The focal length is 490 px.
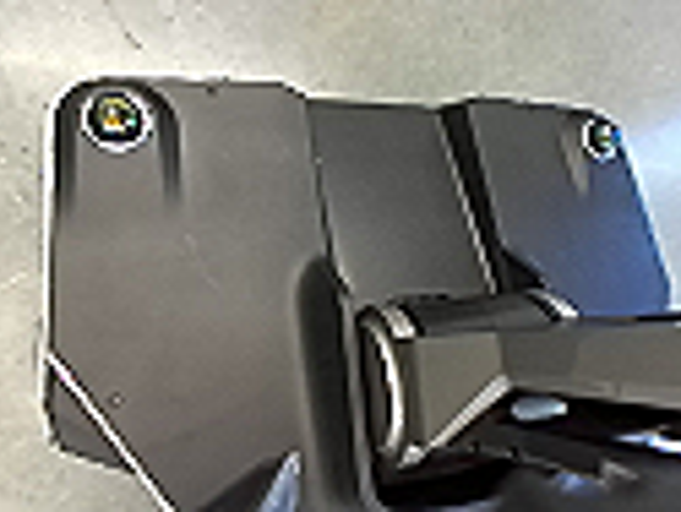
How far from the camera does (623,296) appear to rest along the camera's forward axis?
0.55m

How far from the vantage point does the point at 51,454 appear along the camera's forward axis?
26.08 inches

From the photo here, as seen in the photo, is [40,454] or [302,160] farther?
[40,454]

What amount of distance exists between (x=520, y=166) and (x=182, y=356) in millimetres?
414

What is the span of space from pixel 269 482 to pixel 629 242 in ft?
1.98

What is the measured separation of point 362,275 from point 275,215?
0.10 meters

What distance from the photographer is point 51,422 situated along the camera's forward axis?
40.0cm

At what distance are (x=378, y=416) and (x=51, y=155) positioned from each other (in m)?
0.34

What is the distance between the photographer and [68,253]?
0.40m

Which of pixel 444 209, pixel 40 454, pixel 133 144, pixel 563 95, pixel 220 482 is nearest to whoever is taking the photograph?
pixel 220 482

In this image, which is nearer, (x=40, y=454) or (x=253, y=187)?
(x=253, y=187)

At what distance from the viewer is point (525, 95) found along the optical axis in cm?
96.7

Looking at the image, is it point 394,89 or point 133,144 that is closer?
point 133,144

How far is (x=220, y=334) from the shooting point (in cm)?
40.9

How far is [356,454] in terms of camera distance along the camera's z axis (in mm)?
381

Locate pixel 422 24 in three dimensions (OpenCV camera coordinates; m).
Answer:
(0.152, -0.431, 0.911)

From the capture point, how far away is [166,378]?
1.282 ft

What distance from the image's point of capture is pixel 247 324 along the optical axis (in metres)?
0.41

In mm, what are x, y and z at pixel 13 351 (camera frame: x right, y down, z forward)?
(-422, 124, 661)

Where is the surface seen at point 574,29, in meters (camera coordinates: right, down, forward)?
(0.501, -0.484, 1.032)

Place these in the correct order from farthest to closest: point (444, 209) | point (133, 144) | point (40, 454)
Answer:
point (40, 454) → point (444, 209) → point (133, 144)

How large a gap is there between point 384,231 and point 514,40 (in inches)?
27.06

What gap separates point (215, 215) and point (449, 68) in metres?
0.66
